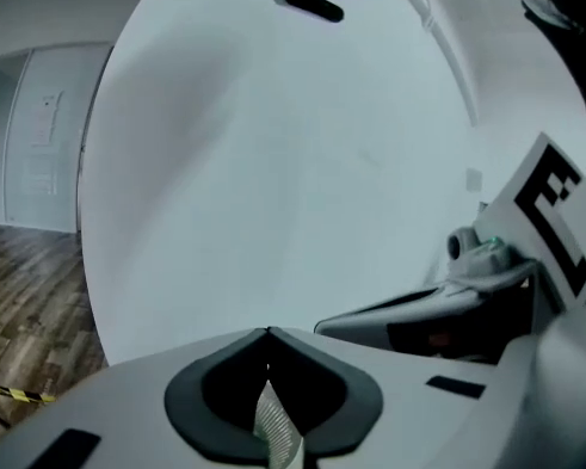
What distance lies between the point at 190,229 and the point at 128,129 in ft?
0.727

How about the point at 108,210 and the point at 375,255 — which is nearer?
the point at 108,210

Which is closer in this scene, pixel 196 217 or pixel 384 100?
pixel 196 217

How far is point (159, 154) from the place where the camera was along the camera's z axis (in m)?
0.253

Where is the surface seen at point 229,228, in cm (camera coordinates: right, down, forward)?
(-13.3, -1.4, 36.5)

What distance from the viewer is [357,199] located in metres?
0.550

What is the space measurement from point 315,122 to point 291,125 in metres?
0.069

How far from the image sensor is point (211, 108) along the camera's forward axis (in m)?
0.276

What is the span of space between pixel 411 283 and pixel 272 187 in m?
1.167

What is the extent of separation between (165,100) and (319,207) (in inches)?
16.28

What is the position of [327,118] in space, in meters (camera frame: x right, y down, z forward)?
(0.092, -0.289, 0.413)

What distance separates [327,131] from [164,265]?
49.0 centimetres

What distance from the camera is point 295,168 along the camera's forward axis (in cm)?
40.7

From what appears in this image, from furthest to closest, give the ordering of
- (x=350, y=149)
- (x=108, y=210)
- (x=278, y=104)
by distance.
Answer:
(x=350, y=149), (x=278, y=104), (x=108, y=210)

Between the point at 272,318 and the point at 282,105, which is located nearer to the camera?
the point at 282,105

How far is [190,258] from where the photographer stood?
33.6 cm

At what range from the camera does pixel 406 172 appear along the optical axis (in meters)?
0.675

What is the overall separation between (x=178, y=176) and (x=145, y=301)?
0.283m

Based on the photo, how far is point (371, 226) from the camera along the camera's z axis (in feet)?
2.075

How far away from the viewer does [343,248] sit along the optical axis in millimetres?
580

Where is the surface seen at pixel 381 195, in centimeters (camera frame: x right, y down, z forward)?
(31.3, -14.0, 61.4)

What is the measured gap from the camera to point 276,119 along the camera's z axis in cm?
34.9

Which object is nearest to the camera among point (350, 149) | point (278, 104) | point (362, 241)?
point (278, 104)
